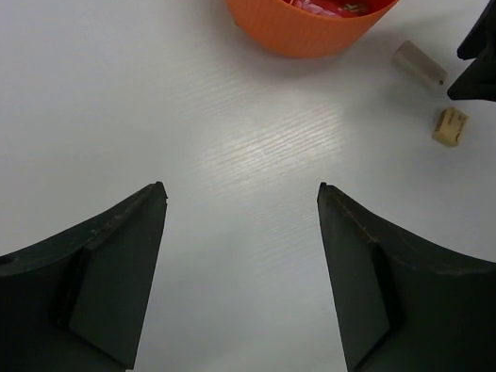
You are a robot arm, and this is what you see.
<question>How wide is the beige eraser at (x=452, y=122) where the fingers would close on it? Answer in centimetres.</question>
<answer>Close to 2.5 centimetres.</answer>
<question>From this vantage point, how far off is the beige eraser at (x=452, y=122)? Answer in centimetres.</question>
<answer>Around 35.1 centimetres.</answer>
